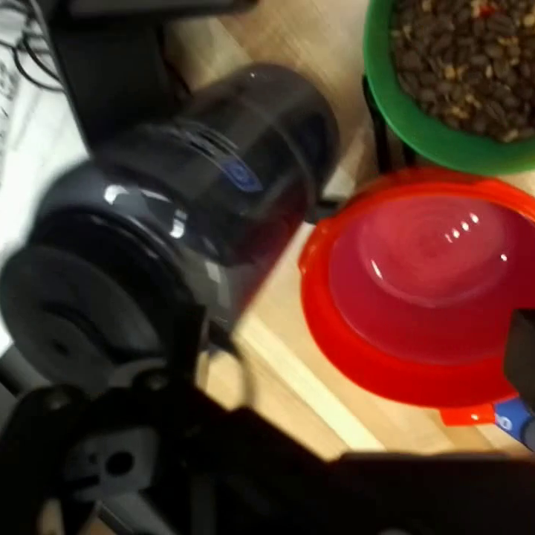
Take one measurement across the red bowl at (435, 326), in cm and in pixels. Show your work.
True size ≈ 14.0 cm
Edges: (348, 378), (531, 197)
Apparent size = √((531 − 348)² + (378 − 197)²) = 257 px
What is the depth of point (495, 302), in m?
0.334
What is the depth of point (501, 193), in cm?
24.5
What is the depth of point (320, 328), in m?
0.319
